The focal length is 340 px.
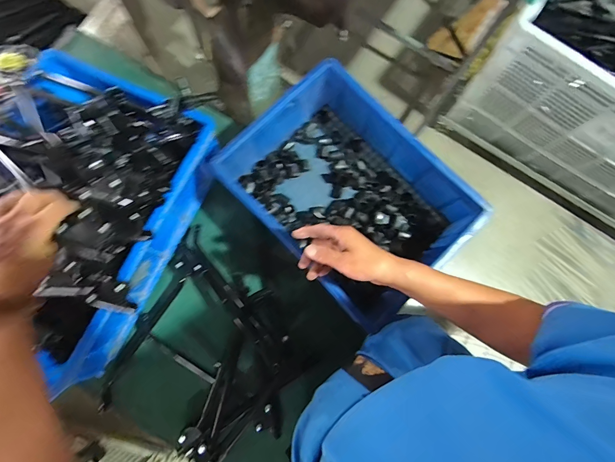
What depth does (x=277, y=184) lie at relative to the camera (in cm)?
74.6

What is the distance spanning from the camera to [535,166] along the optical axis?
1.422 meters

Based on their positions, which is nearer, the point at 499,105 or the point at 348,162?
the point at 348,162

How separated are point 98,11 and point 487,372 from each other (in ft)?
4.280

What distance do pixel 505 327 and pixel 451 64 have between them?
4.348ft

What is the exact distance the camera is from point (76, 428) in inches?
48.09

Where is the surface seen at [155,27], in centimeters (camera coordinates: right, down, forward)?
(-81.9, -109.9, 185.4)

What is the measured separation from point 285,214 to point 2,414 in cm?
53.7

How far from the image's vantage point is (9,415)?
261 mm

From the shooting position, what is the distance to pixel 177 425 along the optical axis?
2.209ft

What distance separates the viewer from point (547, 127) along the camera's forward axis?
48.46 inches

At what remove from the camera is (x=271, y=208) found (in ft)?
2.376

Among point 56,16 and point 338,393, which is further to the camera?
point 56,16

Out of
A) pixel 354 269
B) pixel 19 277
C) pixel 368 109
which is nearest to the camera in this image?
pixel 19 277

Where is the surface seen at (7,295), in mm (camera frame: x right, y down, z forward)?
(-287, 62, 328)

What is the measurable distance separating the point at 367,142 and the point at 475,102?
87.0 centimetres

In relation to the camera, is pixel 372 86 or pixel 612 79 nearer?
pixel 612 79

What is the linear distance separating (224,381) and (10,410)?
1.417 feet

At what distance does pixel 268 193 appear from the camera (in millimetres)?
719

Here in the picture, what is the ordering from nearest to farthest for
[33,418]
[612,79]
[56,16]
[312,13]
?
1. [33,418]
2. [312,13]
3. [612,79]
4. [56,16]

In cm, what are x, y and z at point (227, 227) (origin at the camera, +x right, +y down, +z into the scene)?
(-16.8, -0.7, 72.6)

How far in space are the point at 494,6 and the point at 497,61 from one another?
20.4cm

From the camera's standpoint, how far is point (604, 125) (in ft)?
3.504
